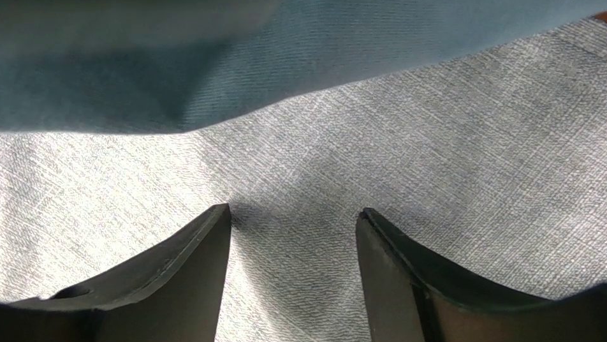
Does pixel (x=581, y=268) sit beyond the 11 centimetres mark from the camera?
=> Yes.
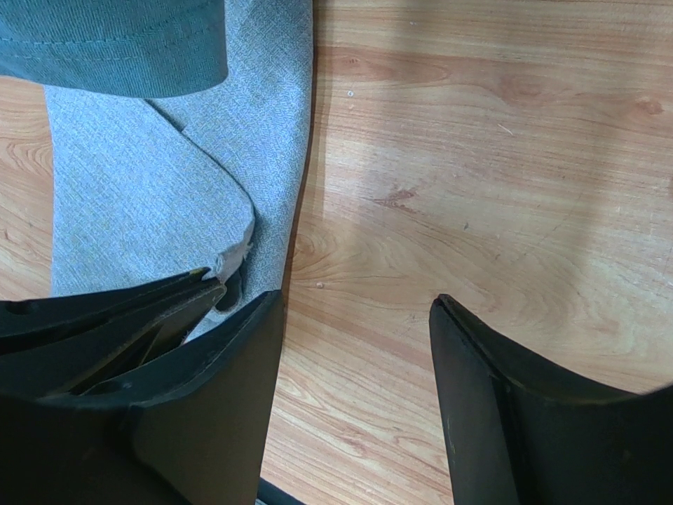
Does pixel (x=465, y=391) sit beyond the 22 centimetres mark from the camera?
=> No.
